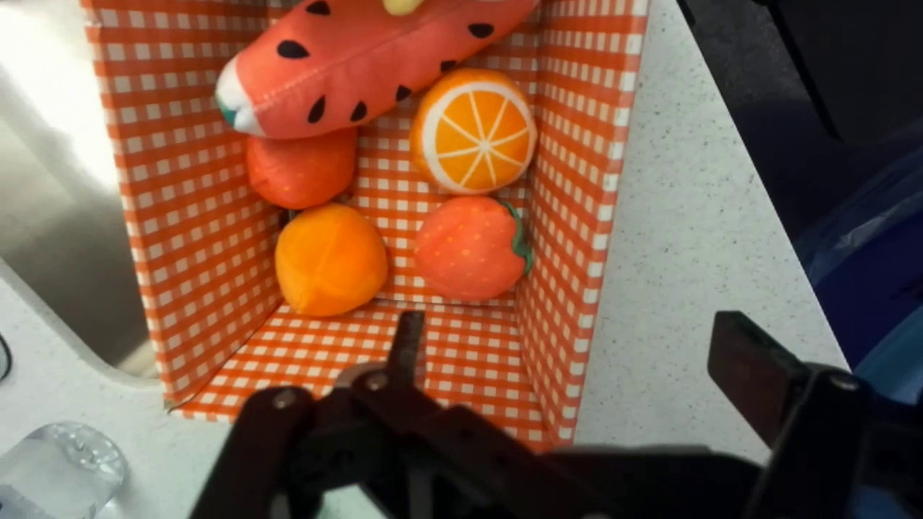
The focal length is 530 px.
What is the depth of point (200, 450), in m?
0.38
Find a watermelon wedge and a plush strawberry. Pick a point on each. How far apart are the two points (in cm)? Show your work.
Watermelon wedge: pixel (350, 75), depth ≈ 20.6 cm
Plush strawberry: pixel (469, 248), depth ≈ 24.1 cm
Offset in the image plane ≈ 8.1 cm
Depth offset = 24.1 − 20.6 = 3.5 cm
Distance = √(offset in the image plane² + depth offset²) = √(8.1² + 3.5²) = 8.8 cm
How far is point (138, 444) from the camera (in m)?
0.39
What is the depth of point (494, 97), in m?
0.22
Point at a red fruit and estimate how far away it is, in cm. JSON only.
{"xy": [303, 173], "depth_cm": 24.4}
